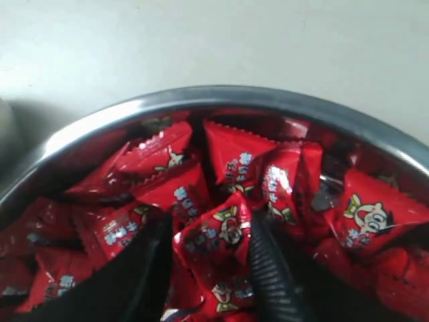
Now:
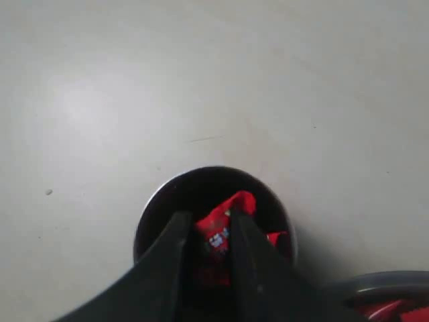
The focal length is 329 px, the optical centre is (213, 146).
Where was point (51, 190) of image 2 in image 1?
out of view
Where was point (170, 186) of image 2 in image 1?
moved
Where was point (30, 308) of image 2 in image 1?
out of view
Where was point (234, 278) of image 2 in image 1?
on the gripper
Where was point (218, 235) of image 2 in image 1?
moved
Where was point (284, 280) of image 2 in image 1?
on the gripper
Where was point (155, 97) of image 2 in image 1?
out of view
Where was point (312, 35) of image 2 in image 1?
out of view
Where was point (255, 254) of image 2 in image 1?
on the gripper
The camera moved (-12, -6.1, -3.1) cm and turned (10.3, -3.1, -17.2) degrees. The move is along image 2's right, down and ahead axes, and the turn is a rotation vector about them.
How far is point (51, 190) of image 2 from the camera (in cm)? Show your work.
Match in image 1: out of view, so can't triangulate
Depth by eye ≈ 23.8 cm
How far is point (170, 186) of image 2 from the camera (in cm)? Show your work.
Match in image 1: it moved, so can't triangulate
Depth by eye ≈ 14.2 cm
